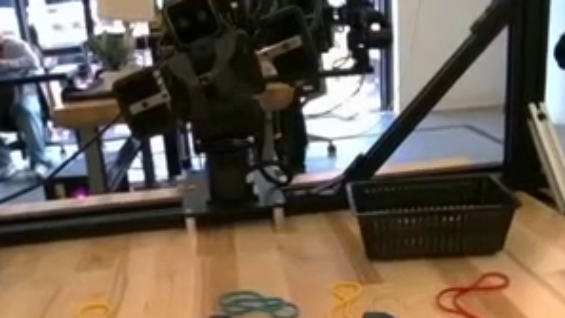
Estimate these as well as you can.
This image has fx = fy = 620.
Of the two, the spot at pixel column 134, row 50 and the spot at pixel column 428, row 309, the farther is the spot at pixel column 134, row 50.
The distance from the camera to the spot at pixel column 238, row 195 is 76.1 cm.
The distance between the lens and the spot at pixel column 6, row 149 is 361.7 cm.
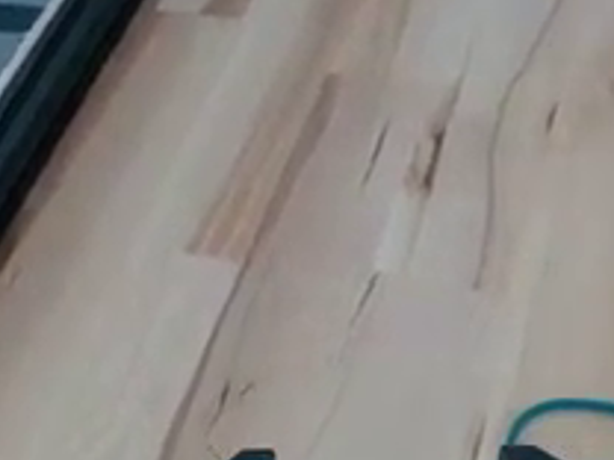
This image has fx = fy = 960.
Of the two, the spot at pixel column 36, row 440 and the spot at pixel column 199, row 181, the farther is the spot at pixel column 199, row 181.
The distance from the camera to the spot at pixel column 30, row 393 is 31.0 cm.
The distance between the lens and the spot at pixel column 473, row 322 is 29.6 cm.
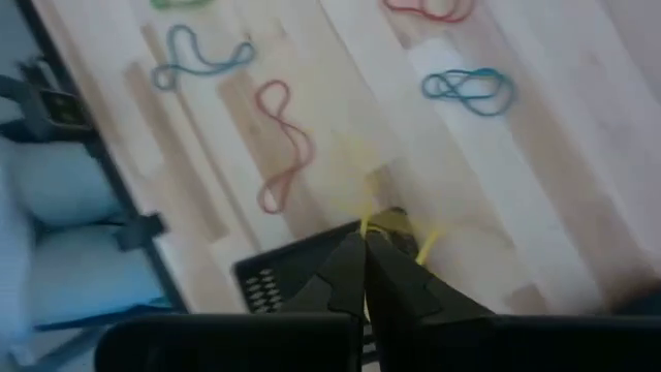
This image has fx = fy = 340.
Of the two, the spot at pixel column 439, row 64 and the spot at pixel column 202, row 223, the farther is the spot at pixel column 202, row 223.
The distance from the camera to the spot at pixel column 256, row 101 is 33.4 cm.
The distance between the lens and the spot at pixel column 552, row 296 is 29.4 cm.
